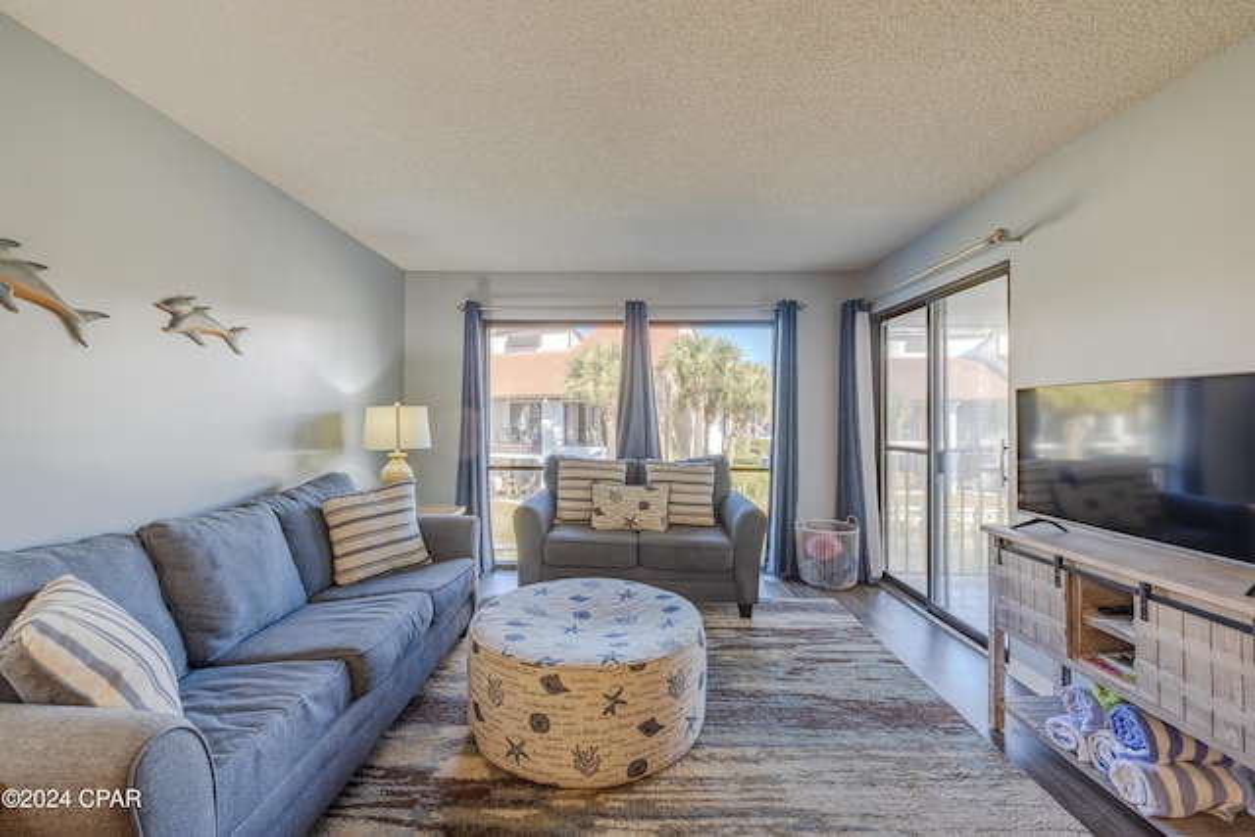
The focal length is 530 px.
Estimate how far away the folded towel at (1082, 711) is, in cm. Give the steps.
Endpoints: (1065, 686), (1097, 730)
True size ≈ 18.9 cm
Apparent size = √((1097 - 1065)² + (730 - 686)²) = 54 px
Distance from the camera = focal length × true size / apparent size = 530 × 18.9 / 54 = 185.5 cm
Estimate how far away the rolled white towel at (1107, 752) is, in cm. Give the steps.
Endpoints: (1105, 729), (1105, 775)
True size ≈ 14.8 cm
Apparent size = 775 - 729 = 46 px
Distance from the camera = focal length × true size / apparent size = 530 × 14.8 / 46 = 170.5 cm
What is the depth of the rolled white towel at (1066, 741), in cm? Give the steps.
Endpoints: (1044, 724), (1091, 763)
True size ≈ 21.0 cm
Apparent size = √((1091 - 1044)² + (763 - 724)²) = 61 px
Distance from the camera = focal length × true size / apparent size = 530 × 21.0 / 61 = 182.5 cm
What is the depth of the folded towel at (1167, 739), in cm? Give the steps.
Endpoints: (1115, 704), (1230, 766)
True size ≈ 39.5 cm
Apparent size = √((1230 - 1115)² + (766 - 704)²) = 131 px
Distance from the camera = focal length × true size / apparent size = 530 × 39.5 / 131 = 159.8 cm
